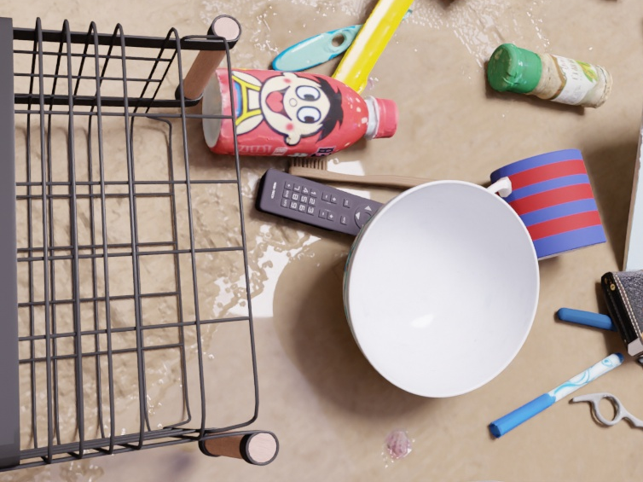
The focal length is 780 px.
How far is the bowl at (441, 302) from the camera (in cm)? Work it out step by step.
Edge pixels: (441, 181), (441, 397)
True size across the view ≈ 15.3 cm
Size in pixels = 397 - 181 = 216 px
Depth = focal length × true size / size in pixels = 780 × 15.3 / 216 = 55.2 cm
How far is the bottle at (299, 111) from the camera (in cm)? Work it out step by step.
Edge pixels: (201, 111), (397, 116)
True size across the view ≈ 14.1 cm
Size in pixels = √((397 - 201)² + (116 - 111)²) = 196 px
Depth = focal length × true size / size in pixels = 780 × 14.1 / 196 = 56.1 cm
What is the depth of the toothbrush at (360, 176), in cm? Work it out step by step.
Edge pixels: (289, 162), (487, 183)
True size across the view ≈ 15.4 cm
Size in pixels = √((487 - 289)² + (183 - 162)²) = 199 px
Depth = focal length × true size / size in pixels = 780 × 15.4 / 199 = 60.4 cm
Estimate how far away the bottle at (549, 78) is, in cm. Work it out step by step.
Edge pixels: (486, 63), (611, 88)
True size across the view ≈ 11.1 cm
Size in pixels = √((611 - 486)² + (88 - 63)²) = 127 px
Depth = focal length × true size / size in pixels = 780 × 11.1 / 127 = 68.2 cm
